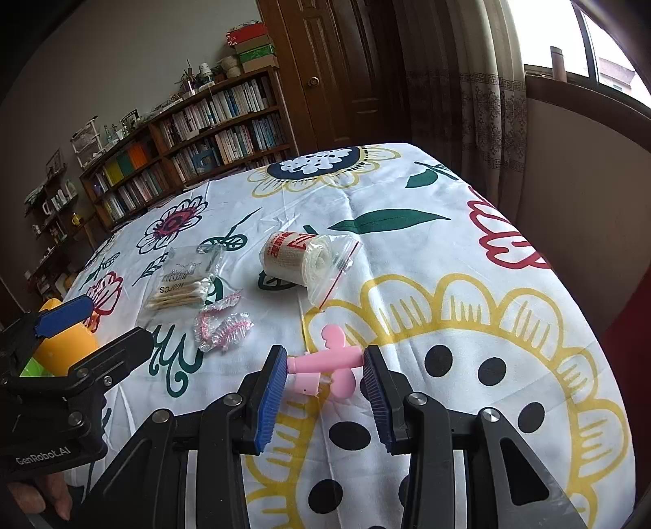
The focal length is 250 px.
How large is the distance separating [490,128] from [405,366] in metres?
1.17

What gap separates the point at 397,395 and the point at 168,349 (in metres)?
0.18

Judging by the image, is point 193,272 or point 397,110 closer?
point 193,272

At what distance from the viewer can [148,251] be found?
303 millimetres

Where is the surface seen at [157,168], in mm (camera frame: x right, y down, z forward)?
(-1141, -795, 1256)

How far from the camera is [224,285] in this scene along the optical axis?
209mm

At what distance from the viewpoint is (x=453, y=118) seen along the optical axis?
0.98 m

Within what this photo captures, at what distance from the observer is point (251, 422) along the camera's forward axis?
0.07 m

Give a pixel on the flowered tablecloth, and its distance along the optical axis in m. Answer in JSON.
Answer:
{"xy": [488, 326], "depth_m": 0.133}

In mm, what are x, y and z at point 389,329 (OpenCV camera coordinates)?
(38, 26, 149)

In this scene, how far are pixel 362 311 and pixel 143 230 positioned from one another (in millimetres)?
448

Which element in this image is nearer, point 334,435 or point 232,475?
point 232,475

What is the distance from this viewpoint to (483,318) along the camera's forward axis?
138mm

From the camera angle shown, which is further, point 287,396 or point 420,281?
point 420,281

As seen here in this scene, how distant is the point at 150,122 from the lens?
3.222ft

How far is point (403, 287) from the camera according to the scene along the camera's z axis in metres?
0.17

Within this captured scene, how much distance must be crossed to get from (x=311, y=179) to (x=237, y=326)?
24.7cm

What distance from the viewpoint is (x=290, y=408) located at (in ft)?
0.42
